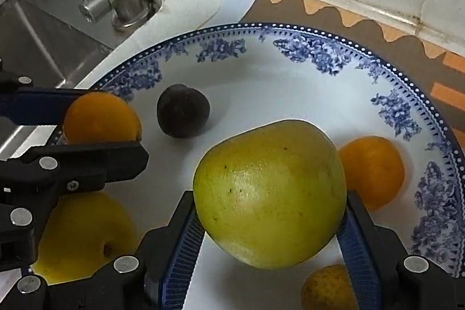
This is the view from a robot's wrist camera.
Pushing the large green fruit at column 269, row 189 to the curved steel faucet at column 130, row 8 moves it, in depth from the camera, farther
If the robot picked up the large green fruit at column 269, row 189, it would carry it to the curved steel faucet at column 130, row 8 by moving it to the left in the frame.
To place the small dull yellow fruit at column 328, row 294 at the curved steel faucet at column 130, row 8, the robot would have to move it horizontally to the left in the image.
